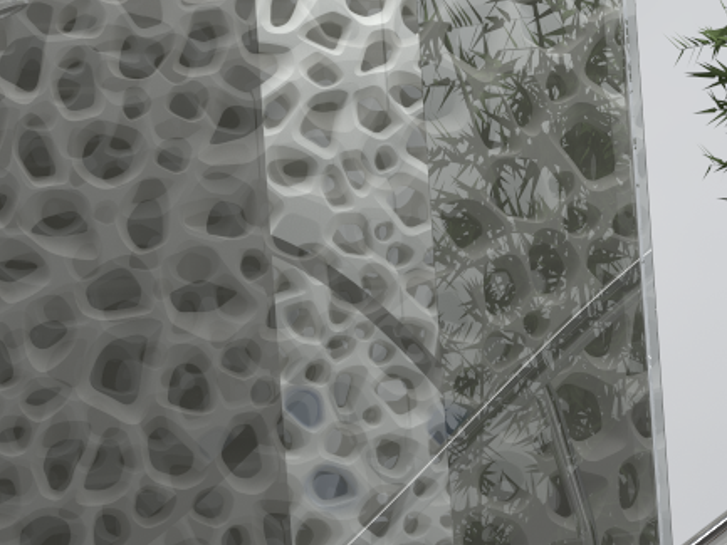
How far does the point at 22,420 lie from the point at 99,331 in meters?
0.13

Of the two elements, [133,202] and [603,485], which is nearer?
[133,202]

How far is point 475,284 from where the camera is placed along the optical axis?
174 cm

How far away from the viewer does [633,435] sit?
1.79 metres

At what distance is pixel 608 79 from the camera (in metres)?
1.80

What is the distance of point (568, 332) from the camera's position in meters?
1.77

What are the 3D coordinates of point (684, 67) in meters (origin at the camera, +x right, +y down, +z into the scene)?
(2.05, -1.31, 9.56)

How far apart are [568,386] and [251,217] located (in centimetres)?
43

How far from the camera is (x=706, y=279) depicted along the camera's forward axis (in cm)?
953

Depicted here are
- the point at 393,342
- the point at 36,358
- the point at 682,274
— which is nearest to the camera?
the point at 36,358

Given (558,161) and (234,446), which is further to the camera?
(558,161)

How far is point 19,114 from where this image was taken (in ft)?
5.28

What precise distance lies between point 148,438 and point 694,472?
823 centimetres

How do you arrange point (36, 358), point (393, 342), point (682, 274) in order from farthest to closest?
point (682, 274), point (393, 342), point (36, 358)

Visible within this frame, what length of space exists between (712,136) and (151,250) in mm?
8374

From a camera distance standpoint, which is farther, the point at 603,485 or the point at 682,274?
the point at 682,274

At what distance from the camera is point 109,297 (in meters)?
1.62

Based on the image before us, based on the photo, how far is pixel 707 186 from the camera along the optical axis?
9.57 metres

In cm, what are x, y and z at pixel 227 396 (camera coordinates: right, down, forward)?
(-15, 14, 165)

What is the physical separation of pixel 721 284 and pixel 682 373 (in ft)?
2.08

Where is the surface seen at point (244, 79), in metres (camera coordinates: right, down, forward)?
(-0.13, -0.22, 1.68)

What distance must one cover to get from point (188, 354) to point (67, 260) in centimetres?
17

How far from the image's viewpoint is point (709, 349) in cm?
951
